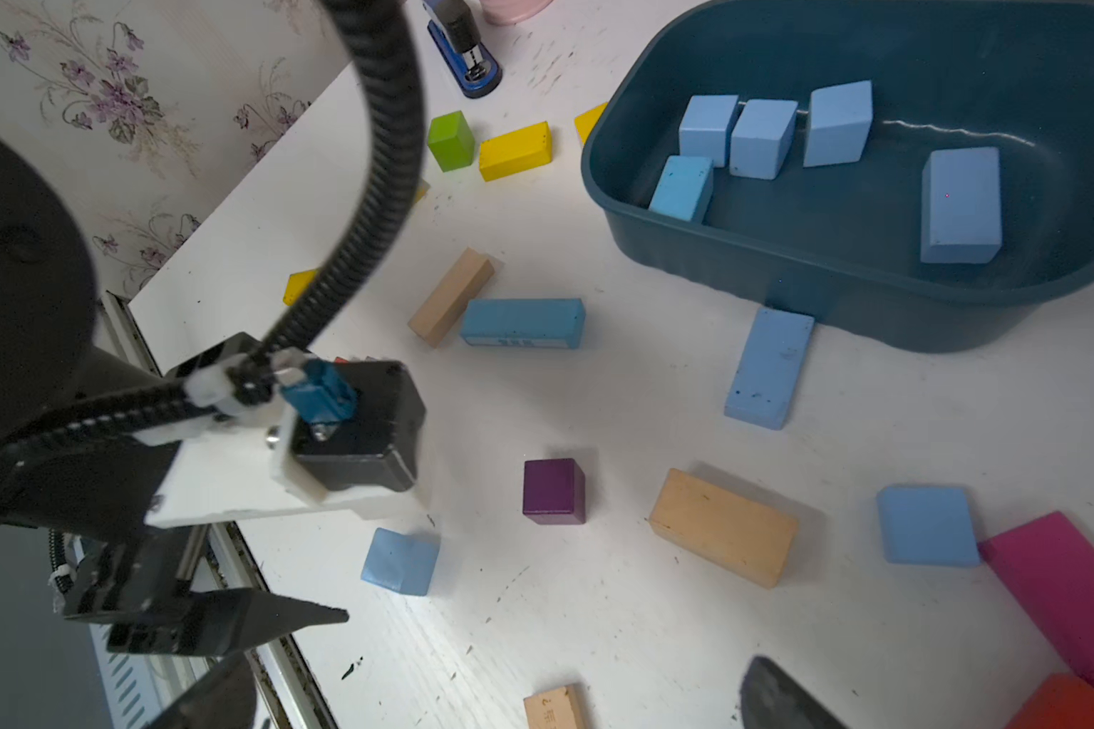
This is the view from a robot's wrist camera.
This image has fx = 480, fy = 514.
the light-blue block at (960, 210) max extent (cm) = 6
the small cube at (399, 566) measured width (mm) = 40
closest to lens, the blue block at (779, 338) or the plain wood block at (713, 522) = plain wood block
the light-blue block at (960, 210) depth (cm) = 25
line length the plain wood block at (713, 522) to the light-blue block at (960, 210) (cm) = 21
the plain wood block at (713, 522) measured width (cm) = 3
